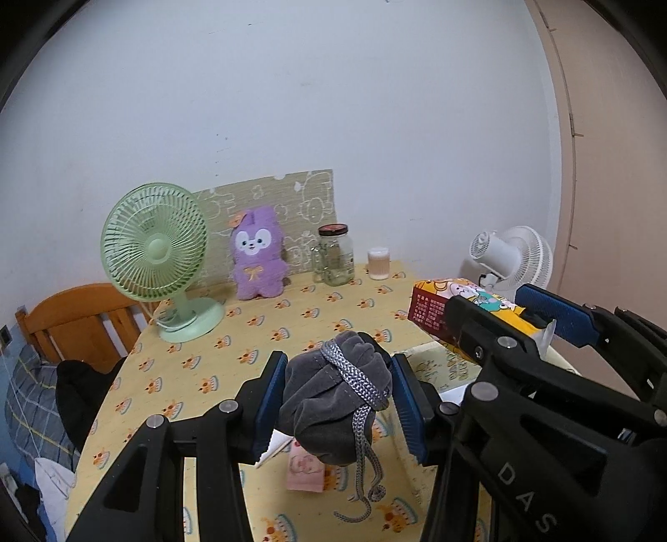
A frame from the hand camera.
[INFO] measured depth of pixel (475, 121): 62 cm
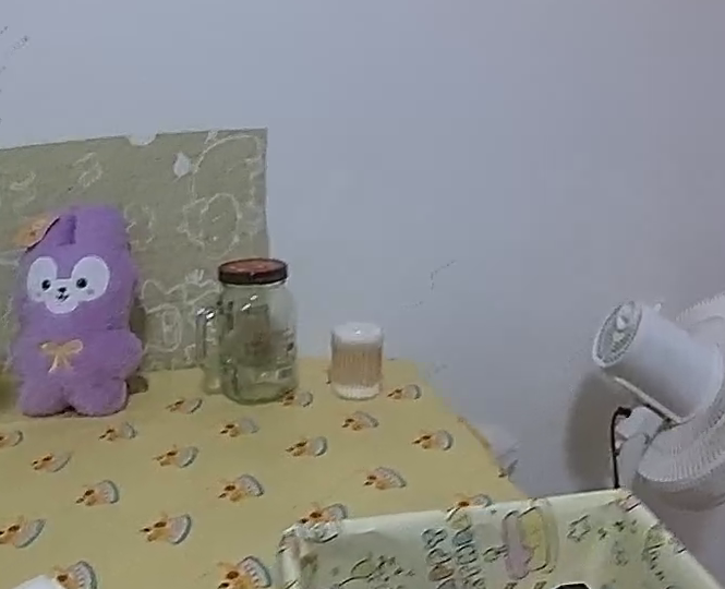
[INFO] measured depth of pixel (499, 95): 81 cm
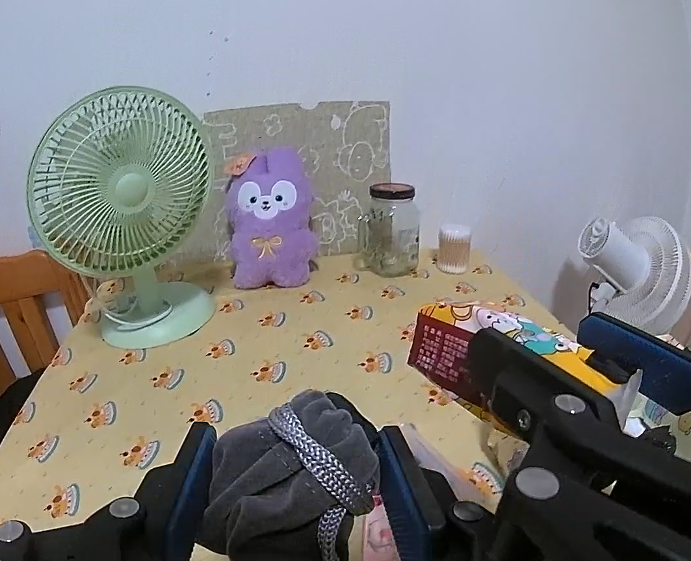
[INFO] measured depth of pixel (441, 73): 65 cm
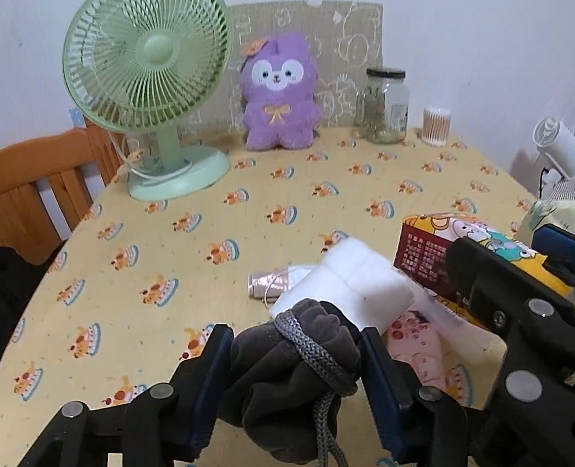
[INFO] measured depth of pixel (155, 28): 28 cm
